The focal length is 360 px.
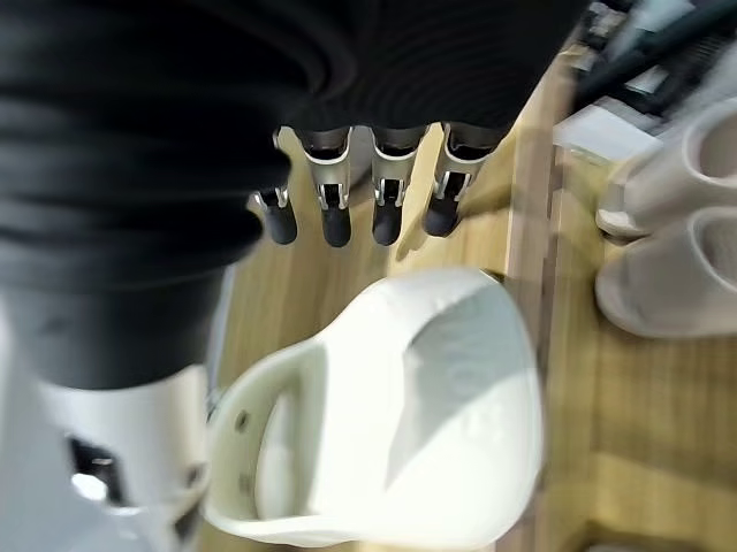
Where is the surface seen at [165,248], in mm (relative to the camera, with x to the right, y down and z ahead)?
(-29, -7, 56)

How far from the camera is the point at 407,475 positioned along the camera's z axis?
117 mm

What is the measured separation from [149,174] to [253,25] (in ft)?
0.078

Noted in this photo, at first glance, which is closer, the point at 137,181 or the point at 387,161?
the point at 137,181

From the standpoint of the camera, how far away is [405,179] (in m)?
0.145

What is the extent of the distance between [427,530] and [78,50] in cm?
13.9

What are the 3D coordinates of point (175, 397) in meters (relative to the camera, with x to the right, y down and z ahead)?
(-0.035, 0.020, 0.072)

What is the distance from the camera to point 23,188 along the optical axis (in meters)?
0.047

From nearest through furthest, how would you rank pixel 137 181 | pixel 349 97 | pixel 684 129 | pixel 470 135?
1. pixel 137 181
2. pixel 349 97
3. pixel 470 135
4. pixel 684 129

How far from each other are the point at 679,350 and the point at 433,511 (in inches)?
15.68

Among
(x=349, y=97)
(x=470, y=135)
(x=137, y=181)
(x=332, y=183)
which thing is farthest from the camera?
(x=332, y=183)

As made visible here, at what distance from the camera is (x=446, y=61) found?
0.218 feet

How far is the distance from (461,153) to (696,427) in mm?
413

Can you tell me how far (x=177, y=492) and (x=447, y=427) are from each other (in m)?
0.074

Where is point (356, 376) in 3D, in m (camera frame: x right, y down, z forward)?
(0.002, 0.032, 0.140)

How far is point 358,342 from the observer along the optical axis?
141 mm

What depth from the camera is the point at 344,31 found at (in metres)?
0.055

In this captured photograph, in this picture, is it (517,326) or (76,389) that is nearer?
(76,389)

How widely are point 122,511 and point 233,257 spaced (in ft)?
0.200

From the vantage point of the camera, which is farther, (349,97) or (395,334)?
(395,334)

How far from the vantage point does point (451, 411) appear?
4.37 inches

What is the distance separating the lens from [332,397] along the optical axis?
15.2 cm

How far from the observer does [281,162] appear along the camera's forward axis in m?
0.064
